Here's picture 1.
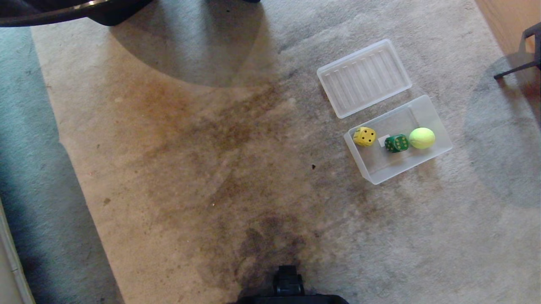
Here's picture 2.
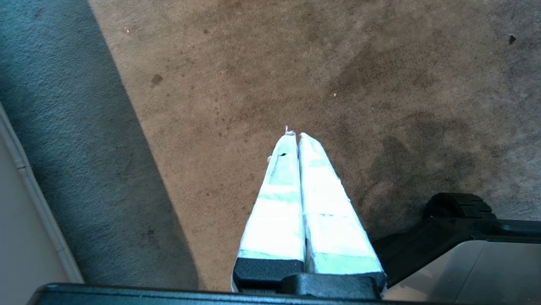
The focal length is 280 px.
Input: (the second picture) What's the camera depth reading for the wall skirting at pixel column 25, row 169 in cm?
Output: 43.7
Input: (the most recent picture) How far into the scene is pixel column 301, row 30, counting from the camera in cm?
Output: 54.1
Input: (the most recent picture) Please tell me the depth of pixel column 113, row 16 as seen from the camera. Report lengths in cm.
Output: 54.9
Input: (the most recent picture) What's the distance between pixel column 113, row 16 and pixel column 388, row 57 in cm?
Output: 56.1
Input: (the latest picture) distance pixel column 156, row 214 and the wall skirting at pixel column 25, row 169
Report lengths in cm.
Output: 24.4
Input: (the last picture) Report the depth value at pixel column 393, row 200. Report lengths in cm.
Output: 58.5
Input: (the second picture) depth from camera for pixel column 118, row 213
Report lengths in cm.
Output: 60.8
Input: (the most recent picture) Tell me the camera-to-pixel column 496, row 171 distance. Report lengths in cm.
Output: 56.9
